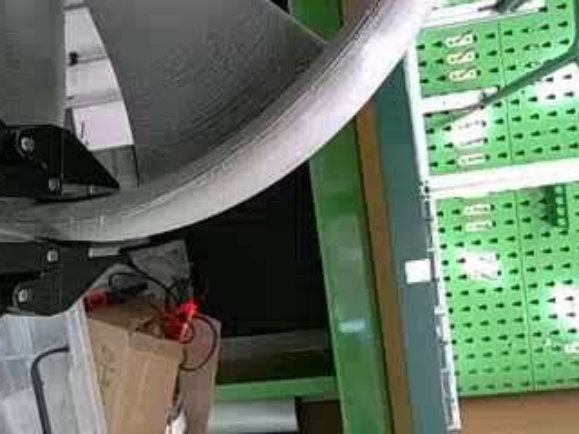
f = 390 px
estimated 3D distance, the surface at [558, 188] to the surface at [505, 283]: 12.2 in
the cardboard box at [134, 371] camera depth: 27.3 in
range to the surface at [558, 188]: 45.1 in
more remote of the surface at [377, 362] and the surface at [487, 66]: the surface at [487, 66]
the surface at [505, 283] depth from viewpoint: 47.2 in
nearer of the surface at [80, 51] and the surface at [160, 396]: the surface at [160, 396]
